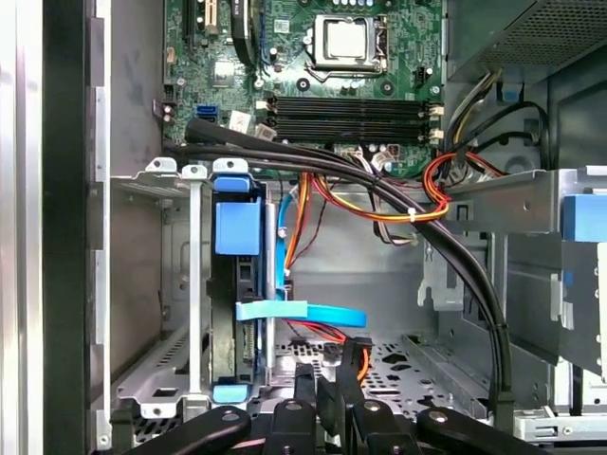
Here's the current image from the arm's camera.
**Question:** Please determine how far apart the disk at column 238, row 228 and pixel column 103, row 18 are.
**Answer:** approximately 116 mm

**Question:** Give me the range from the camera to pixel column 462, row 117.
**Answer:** approximately 324 mm

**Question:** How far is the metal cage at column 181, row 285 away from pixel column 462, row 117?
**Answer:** approximately 289 mm

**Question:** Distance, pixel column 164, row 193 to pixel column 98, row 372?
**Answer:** approximately 138 mm

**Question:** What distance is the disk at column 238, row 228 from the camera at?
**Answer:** approximately 186 mm

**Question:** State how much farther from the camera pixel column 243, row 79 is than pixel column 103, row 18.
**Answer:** approximately 152 mm

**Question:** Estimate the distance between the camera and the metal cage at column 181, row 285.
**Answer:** approximately 338 mm

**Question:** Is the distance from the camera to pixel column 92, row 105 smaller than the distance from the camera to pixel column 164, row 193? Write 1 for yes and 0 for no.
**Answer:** 1

